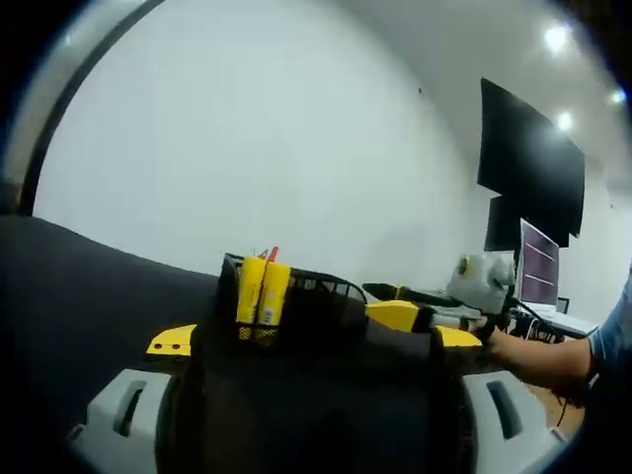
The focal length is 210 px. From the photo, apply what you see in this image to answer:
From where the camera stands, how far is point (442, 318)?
6.39 inches

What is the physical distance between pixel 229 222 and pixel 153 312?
0.40m

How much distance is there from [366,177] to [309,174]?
0.30 m

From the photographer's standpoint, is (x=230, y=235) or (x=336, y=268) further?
(x=336, y=268)

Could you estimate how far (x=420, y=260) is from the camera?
1.24m

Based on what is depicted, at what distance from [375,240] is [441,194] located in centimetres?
90.5

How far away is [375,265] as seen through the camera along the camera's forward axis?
96.8 cm

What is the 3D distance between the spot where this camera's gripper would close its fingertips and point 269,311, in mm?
133

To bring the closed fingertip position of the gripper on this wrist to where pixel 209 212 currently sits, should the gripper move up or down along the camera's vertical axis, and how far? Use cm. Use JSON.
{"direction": "up", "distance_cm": 11.9}

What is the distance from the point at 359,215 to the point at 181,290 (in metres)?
0.73

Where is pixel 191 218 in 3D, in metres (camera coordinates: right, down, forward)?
(-0.354, -0.051, 0.495)

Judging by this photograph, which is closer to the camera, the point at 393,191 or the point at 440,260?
the point at 393,191

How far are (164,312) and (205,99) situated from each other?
0.59m

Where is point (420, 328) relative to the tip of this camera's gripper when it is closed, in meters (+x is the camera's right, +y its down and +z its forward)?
(0.093, 0.032, 0.037)

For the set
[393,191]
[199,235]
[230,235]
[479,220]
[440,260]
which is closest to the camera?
[199,235]

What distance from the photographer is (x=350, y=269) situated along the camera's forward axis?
2.841ft

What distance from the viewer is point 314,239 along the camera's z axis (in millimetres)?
748

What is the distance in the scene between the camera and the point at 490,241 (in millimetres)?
951

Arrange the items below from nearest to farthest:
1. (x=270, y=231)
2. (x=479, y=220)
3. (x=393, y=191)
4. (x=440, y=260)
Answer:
(x=270, y=231) → (x=393, y=191) → (x=440, y=260) → (x=479, y=220)

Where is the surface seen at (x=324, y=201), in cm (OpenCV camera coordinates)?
(1.5, -12.9, 75.9)

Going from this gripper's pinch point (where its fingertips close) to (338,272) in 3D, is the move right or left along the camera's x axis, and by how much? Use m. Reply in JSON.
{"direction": "right", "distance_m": 0.075}

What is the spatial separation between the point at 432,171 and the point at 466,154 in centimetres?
110.9

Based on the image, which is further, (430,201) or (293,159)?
(430,201)

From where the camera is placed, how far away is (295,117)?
0.66 meters

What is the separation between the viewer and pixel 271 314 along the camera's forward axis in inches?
9.35

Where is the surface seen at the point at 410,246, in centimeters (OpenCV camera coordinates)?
(52.6, 5.4, 114.3)

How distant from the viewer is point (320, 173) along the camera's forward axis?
0.74 m
